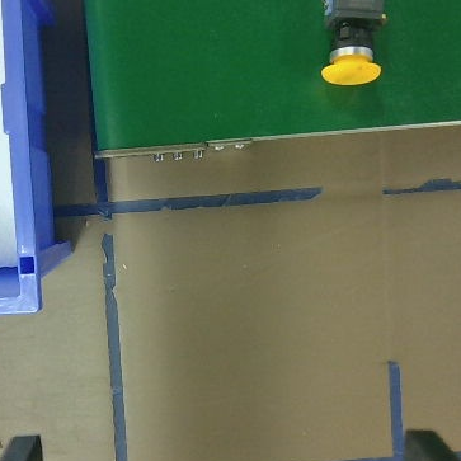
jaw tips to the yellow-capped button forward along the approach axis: 259 millimetres.
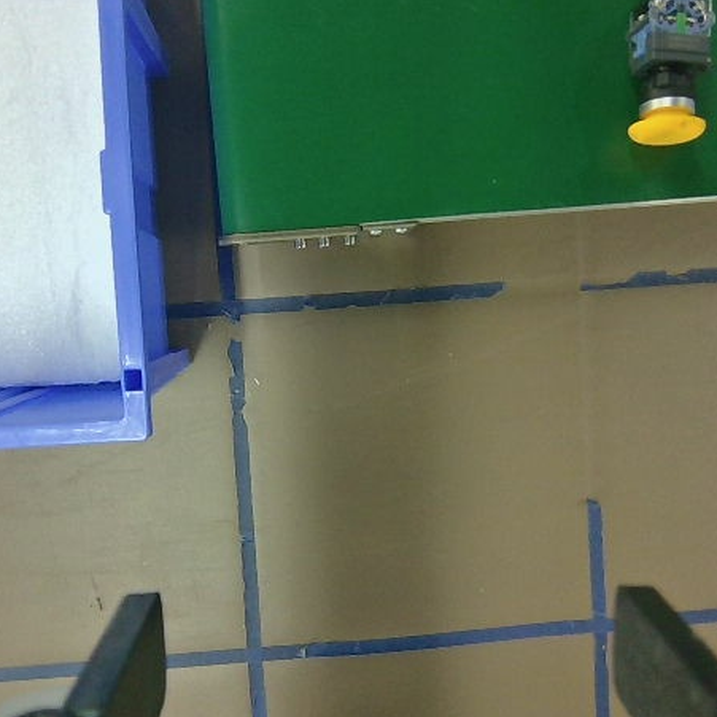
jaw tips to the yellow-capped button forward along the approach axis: 258 millimetres.
